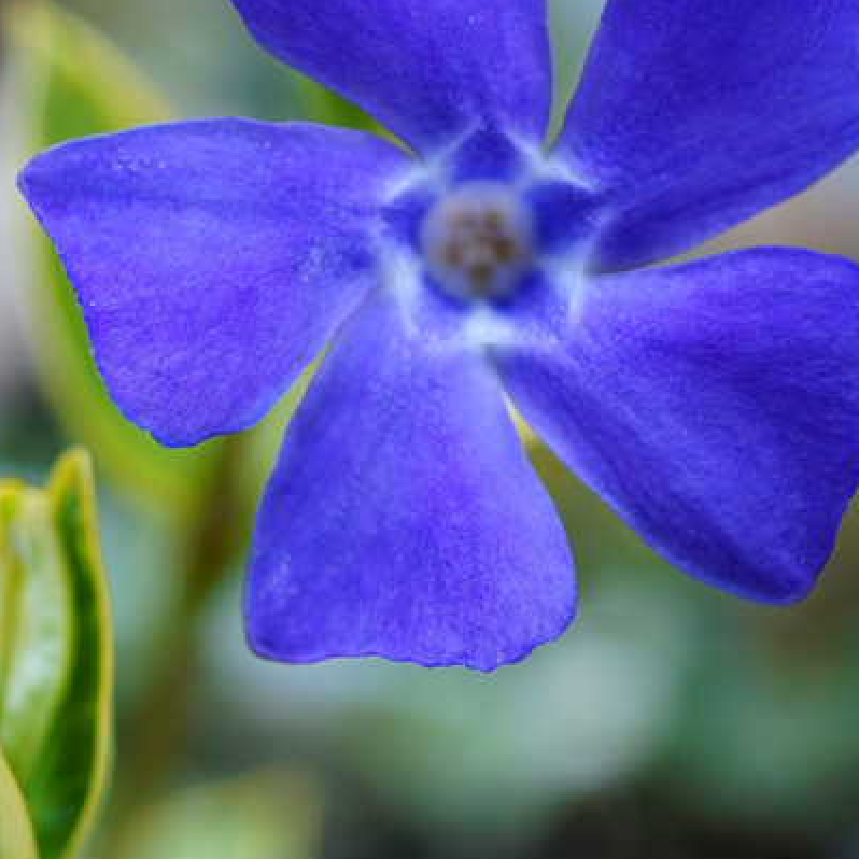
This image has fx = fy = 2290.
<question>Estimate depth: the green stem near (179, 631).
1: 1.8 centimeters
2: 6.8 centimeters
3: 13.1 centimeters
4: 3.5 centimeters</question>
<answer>3</answer>
